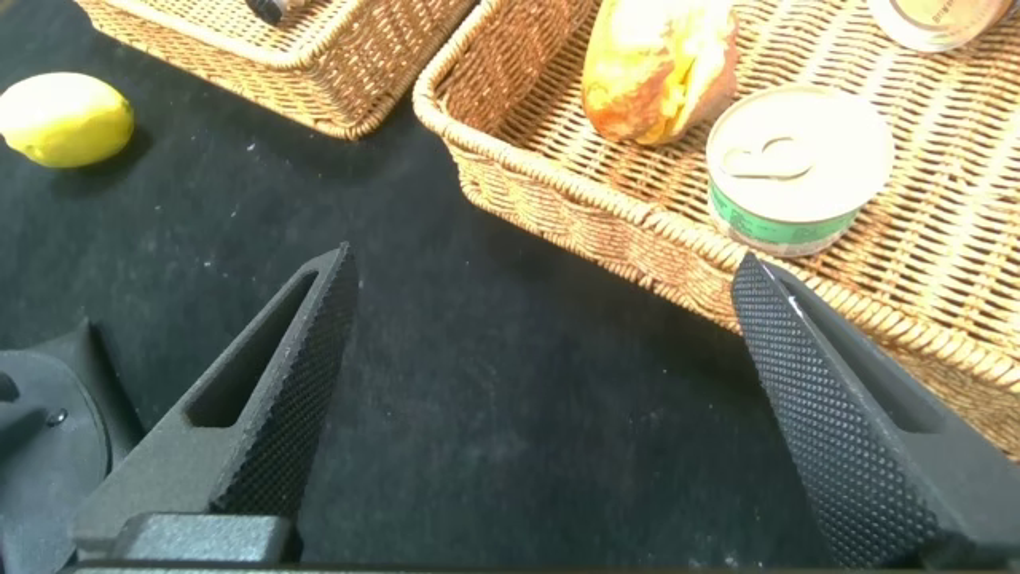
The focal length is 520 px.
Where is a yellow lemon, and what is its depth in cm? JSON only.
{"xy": [64, 120], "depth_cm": 36.7}
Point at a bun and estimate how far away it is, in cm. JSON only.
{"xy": [654, 64], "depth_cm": 21.1}
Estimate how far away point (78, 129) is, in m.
0.37
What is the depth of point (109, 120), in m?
0.38
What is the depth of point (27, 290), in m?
0.37
